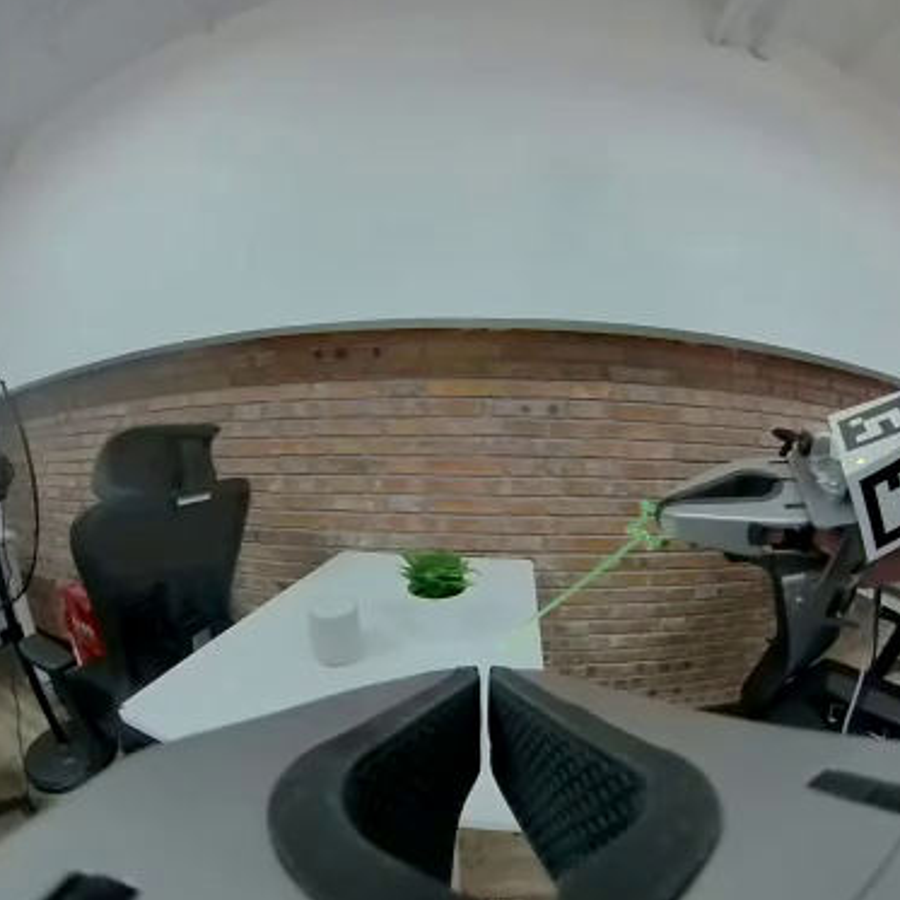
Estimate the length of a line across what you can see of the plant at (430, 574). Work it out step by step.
Real size ≈ 12.2 cm
Endpoints: (404, 574), (471, 574)
Apparent size = 471 − 404 = 67 px
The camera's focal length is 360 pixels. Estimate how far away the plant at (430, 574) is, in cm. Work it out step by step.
Distance from the camera = focal length × real size ÷ apparent size = 360 × 12.2 ÷ 67 = 65.6 cm
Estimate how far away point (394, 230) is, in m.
0.879
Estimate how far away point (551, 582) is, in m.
1.141
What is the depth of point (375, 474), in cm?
111.4
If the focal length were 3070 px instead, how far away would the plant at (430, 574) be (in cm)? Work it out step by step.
Distance from the camera = focal length × real size ÷ apparent size = 3070 × 12.2 ÷ 67 = 559.0 cm
